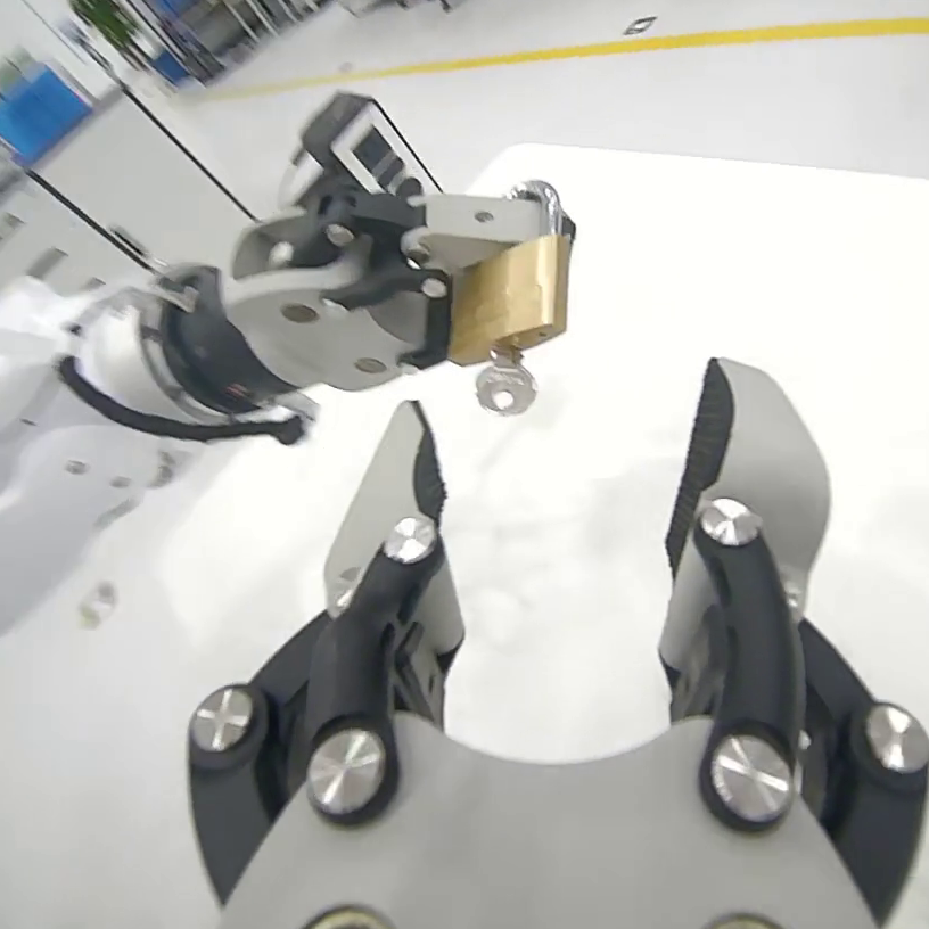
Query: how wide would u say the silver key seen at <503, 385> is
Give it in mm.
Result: 22 mm
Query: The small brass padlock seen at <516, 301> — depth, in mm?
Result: 173 mm
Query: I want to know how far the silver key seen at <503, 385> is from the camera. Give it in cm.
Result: 19.4 cm
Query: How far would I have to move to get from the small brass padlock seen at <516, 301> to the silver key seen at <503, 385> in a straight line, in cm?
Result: 3.4 cm
